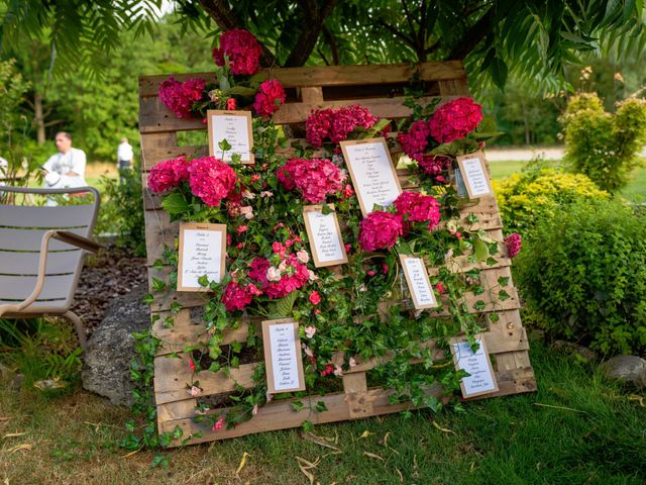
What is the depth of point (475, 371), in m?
2.46
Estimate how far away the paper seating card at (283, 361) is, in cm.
223.4
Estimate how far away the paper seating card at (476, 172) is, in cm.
251.2
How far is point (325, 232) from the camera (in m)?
2.35
